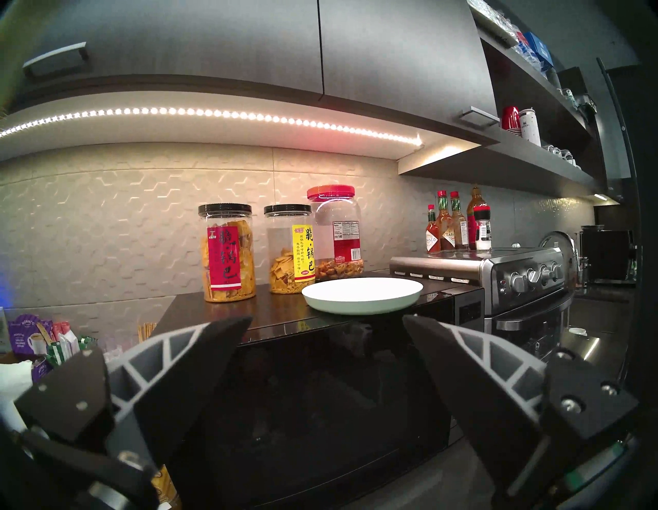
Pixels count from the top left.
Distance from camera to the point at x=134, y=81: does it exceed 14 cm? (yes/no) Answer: Yes.
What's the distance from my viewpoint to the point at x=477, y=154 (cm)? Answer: About 63.0 cm.
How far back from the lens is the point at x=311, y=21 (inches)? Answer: About 12.6 in.
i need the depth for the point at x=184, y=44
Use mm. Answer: About 252 mm.
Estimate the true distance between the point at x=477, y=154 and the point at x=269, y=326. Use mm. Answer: About 680 mm.
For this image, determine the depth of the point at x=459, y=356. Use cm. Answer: About 7.4 cm.
